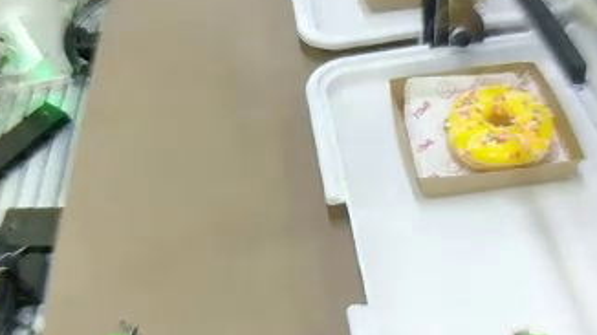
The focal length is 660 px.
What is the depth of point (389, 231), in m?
0.507
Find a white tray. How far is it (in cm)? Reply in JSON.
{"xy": [581, 262], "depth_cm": 46.2}
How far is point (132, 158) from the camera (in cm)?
61.8
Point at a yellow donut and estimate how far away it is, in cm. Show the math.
Pixel: (500, 129)
Endpoints: (447, 128), (553, 128)
Size in pixels = 553 - 447 = 106 px
Real size ≈ 9.0 cm
Distance from the camera = focal length × real size / size in pixels = 660 × 9.0 / 106 = 56.0 cm
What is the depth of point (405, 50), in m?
0.635
